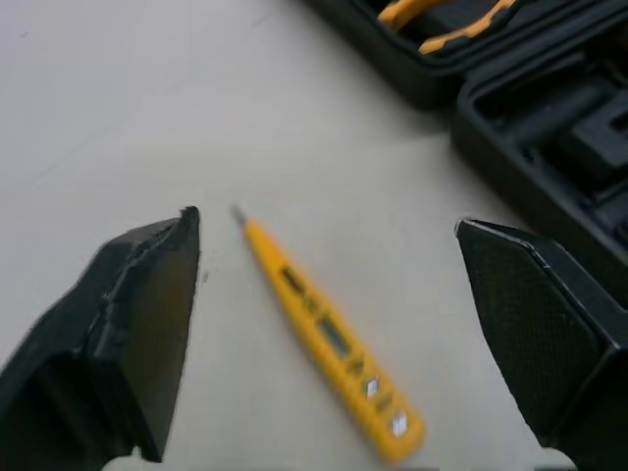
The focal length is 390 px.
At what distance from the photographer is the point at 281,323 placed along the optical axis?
157mm

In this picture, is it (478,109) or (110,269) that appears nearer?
(110,269)

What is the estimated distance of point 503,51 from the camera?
18.3cm

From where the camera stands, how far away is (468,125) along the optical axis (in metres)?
0.175

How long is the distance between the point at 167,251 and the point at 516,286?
0.067 metres

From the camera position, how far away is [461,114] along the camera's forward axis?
17.6 cm

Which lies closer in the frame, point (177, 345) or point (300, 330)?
point (177, 345)

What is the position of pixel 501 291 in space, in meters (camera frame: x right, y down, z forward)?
(0.039, 0.012, 0.079)

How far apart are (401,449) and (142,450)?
90mm

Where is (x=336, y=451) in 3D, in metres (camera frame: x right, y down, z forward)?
(0.007, 0.074, 0.128)

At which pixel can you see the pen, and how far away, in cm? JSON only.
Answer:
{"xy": [330, 343], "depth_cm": 14.8}

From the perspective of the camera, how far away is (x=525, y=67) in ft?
0.582

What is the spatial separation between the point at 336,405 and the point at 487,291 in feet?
0.253

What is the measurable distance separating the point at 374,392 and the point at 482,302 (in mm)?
65

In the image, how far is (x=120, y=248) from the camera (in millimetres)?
69

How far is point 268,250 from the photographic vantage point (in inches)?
6.96

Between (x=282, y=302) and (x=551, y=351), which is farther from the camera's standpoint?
(x=282, y=302)

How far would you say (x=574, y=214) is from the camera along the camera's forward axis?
14.6cm
